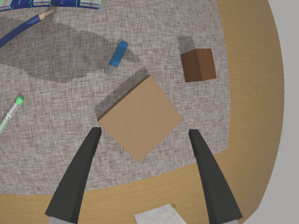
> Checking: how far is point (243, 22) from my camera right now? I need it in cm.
roughly 163.2 cm
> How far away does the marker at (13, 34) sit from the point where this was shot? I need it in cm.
roughly 12.0 cm
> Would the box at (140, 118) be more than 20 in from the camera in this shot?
nope
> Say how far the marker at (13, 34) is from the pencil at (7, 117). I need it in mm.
roughly 126 mm
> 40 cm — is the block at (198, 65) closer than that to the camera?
yep
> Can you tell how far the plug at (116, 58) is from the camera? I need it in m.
roughly 0.188 m
